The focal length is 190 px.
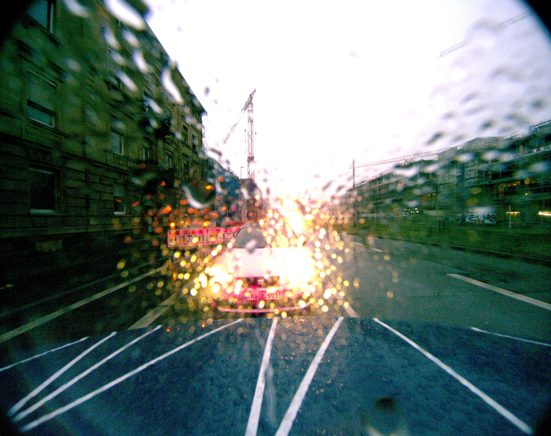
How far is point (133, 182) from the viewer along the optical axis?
12.6 m

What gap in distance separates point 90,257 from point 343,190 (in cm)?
3134

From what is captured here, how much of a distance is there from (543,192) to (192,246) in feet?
186

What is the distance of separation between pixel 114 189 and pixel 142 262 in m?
6.54

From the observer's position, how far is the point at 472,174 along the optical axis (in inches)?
1817

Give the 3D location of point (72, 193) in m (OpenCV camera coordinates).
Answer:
(-9.40, -1.24, 8.92)

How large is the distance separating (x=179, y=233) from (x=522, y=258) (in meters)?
13.9

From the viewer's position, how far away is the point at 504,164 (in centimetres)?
3983

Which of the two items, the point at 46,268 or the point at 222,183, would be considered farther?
the point at 222,183

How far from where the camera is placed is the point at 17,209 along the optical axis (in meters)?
7.01

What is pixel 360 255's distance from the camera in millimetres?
7869

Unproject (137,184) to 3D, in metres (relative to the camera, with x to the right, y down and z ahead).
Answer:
(-9.25, -2.39, 12.86)

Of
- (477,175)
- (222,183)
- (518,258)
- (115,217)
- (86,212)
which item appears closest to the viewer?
(518,258)

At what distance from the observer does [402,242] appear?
10.5 metres

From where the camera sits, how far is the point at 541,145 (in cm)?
3950

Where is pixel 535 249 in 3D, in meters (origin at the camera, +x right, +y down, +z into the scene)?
(11.73, 1.32, 8.78)

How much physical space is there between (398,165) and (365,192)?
6515 centimetres

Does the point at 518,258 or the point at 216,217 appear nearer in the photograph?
the point at 518,258

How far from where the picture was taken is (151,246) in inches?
401

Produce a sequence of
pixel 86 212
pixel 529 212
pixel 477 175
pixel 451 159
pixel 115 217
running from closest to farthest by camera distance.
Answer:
pixel 86 212 < pixel 115 217 < pixel 529 212 < pixel 477 175 < pixel 451 159

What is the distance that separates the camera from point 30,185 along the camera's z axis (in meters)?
7.58

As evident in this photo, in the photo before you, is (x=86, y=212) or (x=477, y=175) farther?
(x=477, y=175)

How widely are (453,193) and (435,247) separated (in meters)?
58.5
